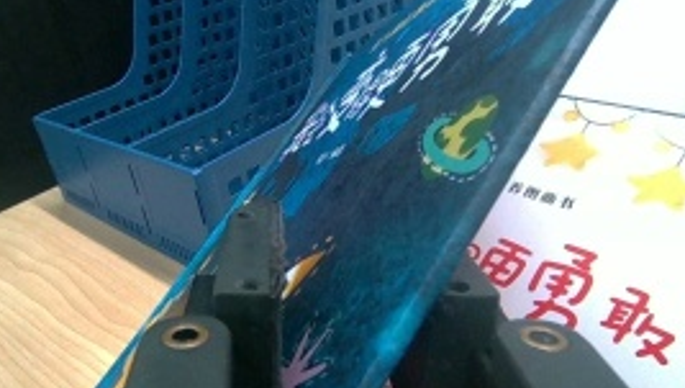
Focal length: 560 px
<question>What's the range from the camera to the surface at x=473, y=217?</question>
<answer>7.8 cm</answer>
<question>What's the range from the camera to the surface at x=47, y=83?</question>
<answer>114.7 cm</answer>
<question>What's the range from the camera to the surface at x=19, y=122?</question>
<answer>111.8 cm</answer>
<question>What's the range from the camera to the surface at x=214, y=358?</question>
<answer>6.5 cm</answer>
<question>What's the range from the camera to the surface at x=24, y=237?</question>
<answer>47.3 cm</answer>
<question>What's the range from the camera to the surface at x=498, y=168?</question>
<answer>8.0 cm</answer>
